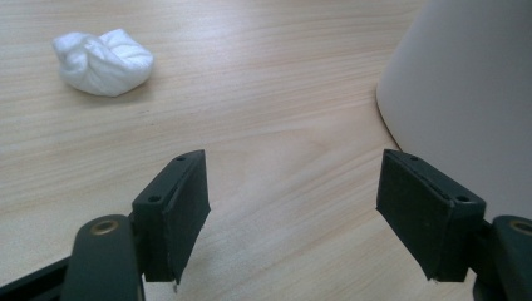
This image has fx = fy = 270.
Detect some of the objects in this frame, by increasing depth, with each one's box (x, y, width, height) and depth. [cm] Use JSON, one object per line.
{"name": "white crumpled cloth", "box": [53, 29, 100, 68], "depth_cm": 14.5}
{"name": "white plastic container", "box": [376, 0, 156, 221], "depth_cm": 14.6}

